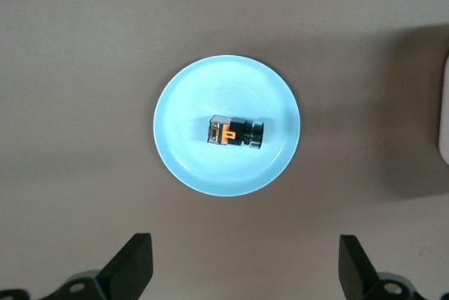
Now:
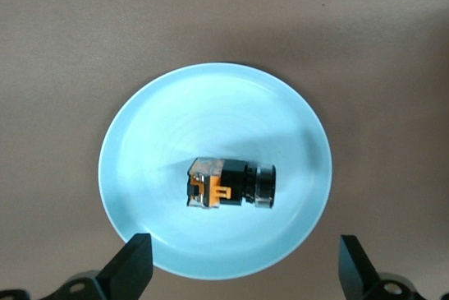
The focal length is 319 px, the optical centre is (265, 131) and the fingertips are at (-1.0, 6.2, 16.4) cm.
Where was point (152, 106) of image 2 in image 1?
[189, 79]
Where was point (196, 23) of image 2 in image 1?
[221, 29]
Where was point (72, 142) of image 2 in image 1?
[137, 99]
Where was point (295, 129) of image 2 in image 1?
[279, 102]
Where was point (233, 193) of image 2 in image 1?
[236, 136]
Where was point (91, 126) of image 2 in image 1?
[149, 90]
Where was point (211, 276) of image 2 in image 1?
[217, 193]
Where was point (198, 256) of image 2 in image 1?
[209, 180]
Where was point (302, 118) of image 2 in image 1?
[284, 95]
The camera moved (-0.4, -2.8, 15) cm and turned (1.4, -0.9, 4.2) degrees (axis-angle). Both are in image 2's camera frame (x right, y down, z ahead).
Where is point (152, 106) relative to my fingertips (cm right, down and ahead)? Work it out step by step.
In image 1: (189, 79)
Lens distortion: small
With the camera's turn undone = (189, 79) rotated by (-1.4, 0.9, -4.2) degrees = (191, 93)
Shift in x = 191 − 152 = 39 px
Pixels from centre = 191 − 265 = -74 px
Depth = (focal length × move right − pixels from centre × move ahead) / shift = (319 × (-0.4) − (-74) × 15) / 39 = (-127.6 − (-1110)) / 39 = 982.4 / 39 = 25.2 cm
Right of the camera = (x − centre x) × depth / focal length = (152 − 265) × 25.2 / 319 = -8.9 cm
Down from the camera = (y − centre y) × depth / focal length = (106 − 131) × 25.2 / 319 = -2.0 cm
Offset = (right, down, depth) − fingertips = (-8.9, -2.0, 25.2) − (-1.0, 6.2, 16.4) = (-7.9, -8.2, 8.8) cm
Would the fingertips close on that exact spot? no
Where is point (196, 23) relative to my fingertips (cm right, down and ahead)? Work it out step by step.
In image 1: (221, 29)
Lens distortion: small
With the camera's turn undone = (221, 29) rotated by (-1.4, 0.9, -4.2) degrees = (219, 41)
Shift in x = 219 − 196 = 23 px
Pixels from centre = 219 − 265 = -46 px
Depth = (focal length × move right − pixels from centre × move ahead) / shift = (319 × (-0.4) − (-46) × 15) / 23 = (-127.6 − (-690)) / 23 = 562.4 / 23 = 24.5 cm
Right of the camera = (x − centre x) × depth / focal length = (196 − 265) × 24.5 / 319 = -5.3 cm
Down from the camera = (y − centre y) × depth / focal length = (23 − 131) × 24.5 / 319 = -8.3 cm
Offset = (right, down, depth) − fingertips = (-5.3, -8.3, 24.5) − (-1.0, 6.2, 16.4) = (-4.3, -14.5, 8.1) cm
Would the fingertips close on that exact spot? no
